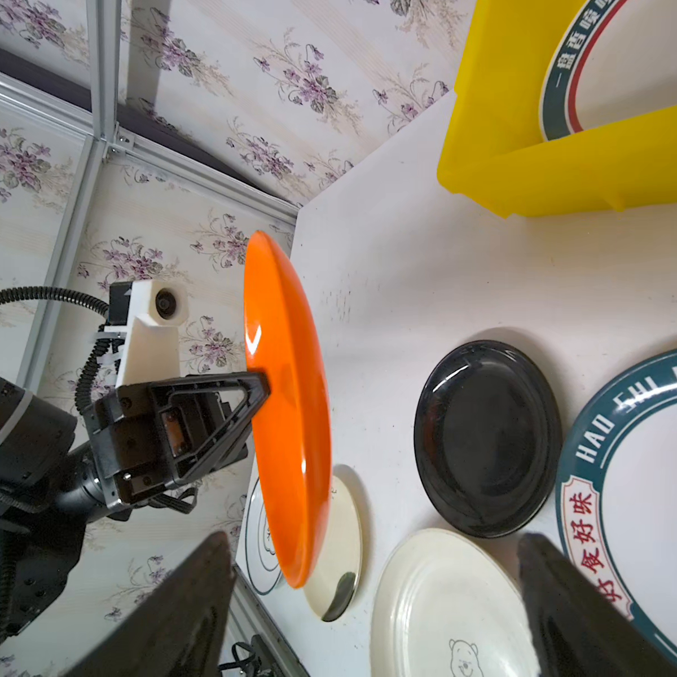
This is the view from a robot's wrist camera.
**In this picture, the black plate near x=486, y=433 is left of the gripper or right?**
right

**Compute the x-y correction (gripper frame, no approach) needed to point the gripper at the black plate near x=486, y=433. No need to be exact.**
right 10 cm, down 13 cm

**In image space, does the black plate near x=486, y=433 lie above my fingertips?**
yes

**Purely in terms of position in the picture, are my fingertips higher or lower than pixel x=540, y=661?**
higher

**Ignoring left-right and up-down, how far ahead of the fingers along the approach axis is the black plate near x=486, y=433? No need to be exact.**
approx. 19 cm

